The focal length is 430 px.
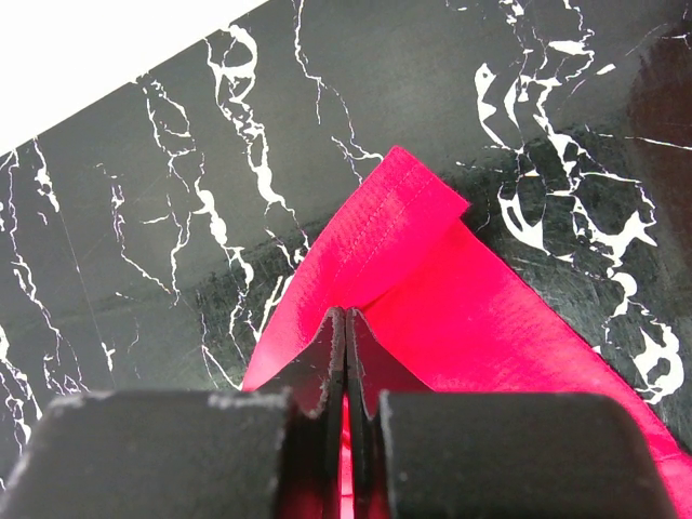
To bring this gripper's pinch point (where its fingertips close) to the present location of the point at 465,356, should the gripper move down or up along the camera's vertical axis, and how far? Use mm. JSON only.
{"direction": "down", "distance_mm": 19}

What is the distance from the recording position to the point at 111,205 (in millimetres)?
227

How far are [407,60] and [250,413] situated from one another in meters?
0.180

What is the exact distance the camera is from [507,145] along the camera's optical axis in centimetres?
17.2

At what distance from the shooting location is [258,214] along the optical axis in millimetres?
204

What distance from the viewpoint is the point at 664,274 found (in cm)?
16.0

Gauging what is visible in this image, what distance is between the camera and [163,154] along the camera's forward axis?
21.6 centimetres

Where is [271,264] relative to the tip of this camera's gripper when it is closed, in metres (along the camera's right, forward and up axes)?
(-0.036, 0.055, 0.019)

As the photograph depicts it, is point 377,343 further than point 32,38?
No

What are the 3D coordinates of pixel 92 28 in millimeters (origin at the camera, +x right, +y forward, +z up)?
(-137, 222, 125)

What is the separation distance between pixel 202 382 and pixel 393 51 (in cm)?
18.4

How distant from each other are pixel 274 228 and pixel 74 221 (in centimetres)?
12.3

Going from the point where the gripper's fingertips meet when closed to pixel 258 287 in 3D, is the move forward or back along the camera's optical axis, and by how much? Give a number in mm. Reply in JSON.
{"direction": "forward", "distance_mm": 58}

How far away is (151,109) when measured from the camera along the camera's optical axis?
0.709ft

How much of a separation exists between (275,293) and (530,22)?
0.159m

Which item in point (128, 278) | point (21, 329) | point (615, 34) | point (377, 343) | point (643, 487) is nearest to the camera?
point (643, 487)

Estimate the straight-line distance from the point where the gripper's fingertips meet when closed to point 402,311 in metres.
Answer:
0.038

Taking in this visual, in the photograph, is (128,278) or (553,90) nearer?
(553,90)

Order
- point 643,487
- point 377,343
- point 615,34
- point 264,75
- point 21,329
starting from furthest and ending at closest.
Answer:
point 21,329 → point 264,75 → point 615,34 → point 377,343 → point 643,487

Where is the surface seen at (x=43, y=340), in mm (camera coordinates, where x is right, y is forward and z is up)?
(-181, 248, -45)

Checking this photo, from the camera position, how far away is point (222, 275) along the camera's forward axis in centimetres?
21.2

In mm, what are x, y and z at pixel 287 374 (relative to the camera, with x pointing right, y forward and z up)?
(-13, 89, -23)

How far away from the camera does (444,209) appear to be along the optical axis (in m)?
0.163

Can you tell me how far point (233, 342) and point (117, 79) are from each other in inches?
5.93

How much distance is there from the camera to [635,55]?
0.157 m

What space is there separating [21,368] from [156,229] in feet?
0.433
